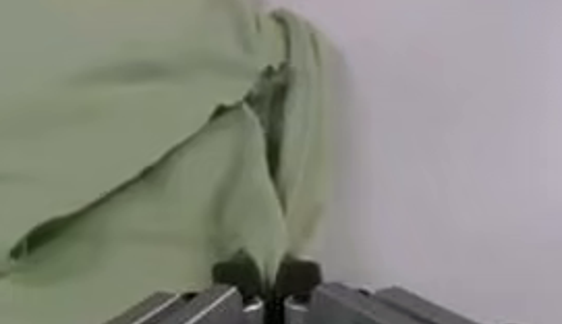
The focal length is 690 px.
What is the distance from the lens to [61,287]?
0.243 m

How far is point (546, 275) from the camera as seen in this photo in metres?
0.255

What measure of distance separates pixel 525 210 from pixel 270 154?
10.5 centimetres

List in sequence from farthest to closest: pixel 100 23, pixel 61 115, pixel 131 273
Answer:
pixel 100 23 → pixel 61 115 → pixel 131 273

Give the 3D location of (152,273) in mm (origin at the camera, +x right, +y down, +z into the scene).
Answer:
(-46, 39, 247)

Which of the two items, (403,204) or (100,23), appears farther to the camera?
(100,23)

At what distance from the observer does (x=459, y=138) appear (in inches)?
12.48

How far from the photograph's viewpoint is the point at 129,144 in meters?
0.268

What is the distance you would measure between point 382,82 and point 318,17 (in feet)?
0.232

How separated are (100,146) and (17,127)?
0.130 feet

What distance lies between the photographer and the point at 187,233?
0.260 meters

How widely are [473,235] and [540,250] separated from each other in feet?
0.082

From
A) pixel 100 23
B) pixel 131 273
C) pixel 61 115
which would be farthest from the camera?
pixel 100 23

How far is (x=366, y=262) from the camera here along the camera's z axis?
0.815 feet

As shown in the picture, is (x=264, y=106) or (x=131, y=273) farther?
(x=264, y=106)

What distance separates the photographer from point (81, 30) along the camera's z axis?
336 mm

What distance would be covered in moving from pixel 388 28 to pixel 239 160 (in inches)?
6.56

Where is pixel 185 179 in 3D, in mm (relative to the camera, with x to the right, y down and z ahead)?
(-36, 6, 256)

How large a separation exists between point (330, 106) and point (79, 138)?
0.118 m

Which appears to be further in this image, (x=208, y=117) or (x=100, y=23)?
(x=100, y=23)

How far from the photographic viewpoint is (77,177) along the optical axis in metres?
0.252

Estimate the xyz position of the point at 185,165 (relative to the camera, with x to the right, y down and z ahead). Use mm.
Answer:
(-37, 1, 261)

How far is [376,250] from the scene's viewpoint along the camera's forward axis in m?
0.254
